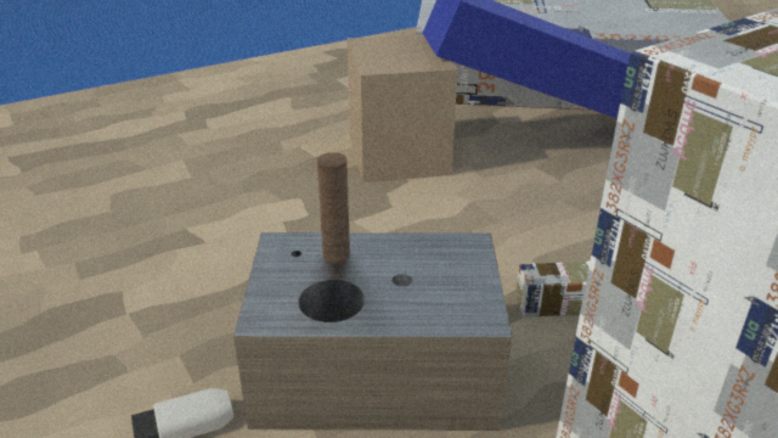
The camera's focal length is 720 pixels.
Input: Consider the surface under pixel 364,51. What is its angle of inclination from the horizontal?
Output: 0°
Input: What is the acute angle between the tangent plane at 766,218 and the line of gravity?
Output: 0°
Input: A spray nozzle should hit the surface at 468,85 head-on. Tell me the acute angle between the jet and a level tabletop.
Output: 0°
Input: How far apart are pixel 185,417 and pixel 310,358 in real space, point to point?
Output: 2.4 inches
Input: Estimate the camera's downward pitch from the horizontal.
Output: 33°
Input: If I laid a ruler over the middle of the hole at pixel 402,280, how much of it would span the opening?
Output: 0.3 inches
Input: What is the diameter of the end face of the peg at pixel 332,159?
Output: 0.5 inches
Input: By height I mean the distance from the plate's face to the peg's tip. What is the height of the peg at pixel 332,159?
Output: 1.9 inches
